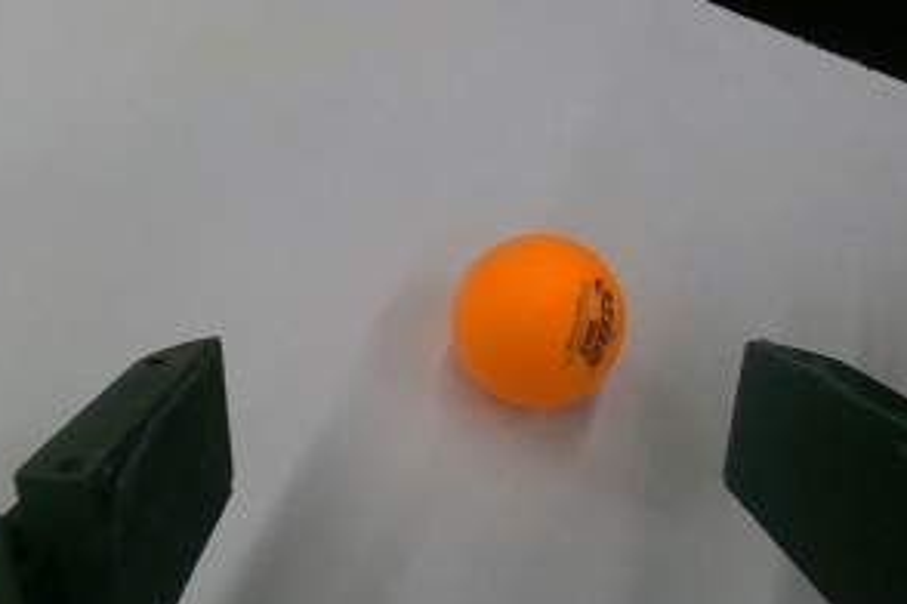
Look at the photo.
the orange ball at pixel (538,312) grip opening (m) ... 0.037
